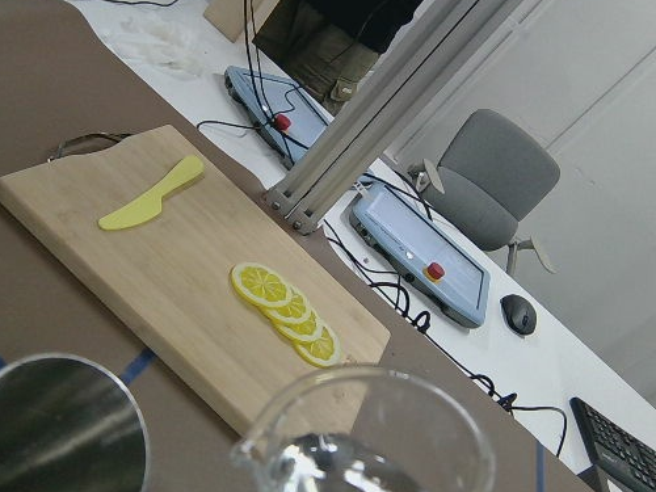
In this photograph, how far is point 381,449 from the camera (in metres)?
0.154

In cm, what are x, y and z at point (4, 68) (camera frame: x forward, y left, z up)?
(55.6, 30.5, 16.7)

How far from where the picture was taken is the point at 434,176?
1965 mm

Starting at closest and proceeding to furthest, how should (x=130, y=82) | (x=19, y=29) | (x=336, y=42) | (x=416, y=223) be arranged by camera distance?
(x=19, y=29) < (x=130, y=82) < (x=416, y=223) < (x=336, y=42)

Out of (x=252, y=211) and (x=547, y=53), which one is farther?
(x=547, y=53)

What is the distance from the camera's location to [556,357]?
124.8 cm

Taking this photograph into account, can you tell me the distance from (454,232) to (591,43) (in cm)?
136.9

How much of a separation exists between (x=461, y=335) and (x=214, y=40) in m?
0.760

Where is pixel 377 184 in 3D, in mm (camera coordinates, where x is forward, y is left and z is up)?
(1174, -95, 120)

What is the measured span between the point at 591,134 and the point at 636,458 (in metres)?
1.591

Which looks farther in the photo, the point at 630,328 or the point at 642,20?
the point at 630,328

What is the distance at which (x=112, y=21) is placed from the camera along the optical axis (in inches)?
39.03

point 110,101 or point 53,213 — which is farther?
point 110,101

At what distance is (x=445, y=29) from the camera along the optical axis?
0.571m

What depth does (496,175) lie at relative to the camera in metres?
2.190

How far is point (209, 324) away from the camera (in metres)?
0.479

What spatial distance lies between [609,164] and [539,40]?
56.9cm

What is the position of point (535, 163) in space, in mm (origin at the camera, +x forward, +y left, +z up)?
(2165, -738, 294)

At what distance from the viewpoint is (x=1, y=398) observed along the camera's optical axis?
0.146m

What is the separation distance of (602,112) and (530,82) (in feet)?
0.970

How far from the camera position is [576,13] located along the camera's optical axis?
2231 mm

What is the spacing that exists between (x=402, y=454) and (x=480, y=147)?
2.085m

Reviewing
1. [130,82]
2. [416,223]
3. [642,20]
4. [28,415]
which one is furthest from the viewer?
[642,20]
